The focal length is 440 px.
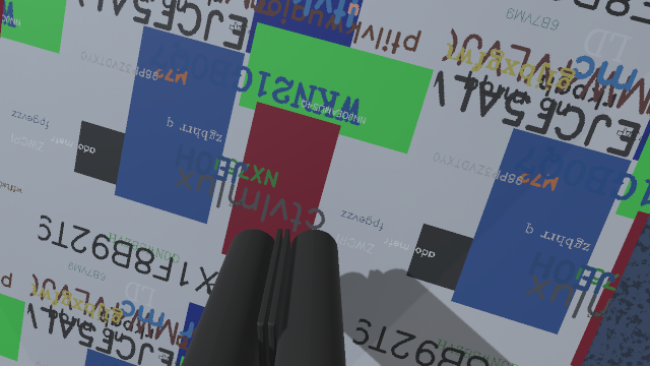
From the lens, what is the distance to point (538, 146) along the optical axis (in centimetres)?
12.7

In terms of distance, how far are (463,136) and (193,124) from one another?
0.08 metres

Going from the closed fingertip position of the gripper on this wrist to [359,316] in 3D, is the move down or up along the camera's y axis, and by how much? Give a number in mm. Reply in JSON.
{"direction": "down", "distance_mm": 22}

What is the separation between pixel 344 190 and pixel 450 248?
3.7 cm

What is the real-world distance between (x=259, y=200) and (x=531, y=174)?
8.4 cm

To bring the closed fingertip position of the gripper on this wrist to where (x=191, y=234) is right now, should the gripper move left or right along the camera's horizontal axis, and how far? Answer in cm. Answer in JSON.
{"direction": "left", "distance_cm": 3.4}

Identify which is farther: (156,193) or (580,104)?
(156,193)

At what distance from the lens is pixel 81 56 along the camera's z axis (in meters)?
0.14

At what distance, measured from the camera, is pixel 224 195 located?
14.4 centimetres

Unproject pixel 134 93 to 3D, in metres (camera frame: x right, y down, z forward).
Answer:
(-0.062, -0.029, 0.142)

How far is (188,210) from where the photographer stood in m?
0.15

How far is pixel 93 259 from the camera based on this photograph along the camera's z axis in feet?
0.51

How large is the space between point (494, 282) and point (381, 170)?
49mm

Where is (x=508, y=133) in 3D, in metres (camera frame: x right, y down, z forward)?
(0.054, -0.014, 0.128)

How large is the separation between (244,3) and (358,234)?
0.08 meters

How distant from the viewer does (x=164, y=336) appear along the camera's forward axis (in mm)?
156

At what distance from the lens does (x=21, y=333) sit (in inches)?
6.48

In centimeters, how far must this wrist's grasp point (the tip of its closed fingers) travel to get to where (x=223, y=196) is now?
3.6

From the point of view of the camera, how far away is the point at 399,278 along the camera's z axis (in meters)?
0.14

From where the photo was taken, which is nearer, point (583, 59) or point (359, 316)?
point (583, 59)

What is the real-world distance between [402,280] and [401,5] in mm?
83

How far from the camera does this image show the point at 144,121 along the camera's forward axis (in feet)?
0.47

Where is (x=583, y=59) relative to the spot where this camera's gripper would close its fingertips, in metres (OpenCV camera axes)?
(0.083, -0.056, 0.001)

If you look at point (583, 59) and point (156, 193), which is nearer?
point (583, 59)

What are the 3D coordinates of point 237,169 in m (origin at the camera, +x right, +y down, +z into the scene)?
(-0.028, -0.004, 0.141)
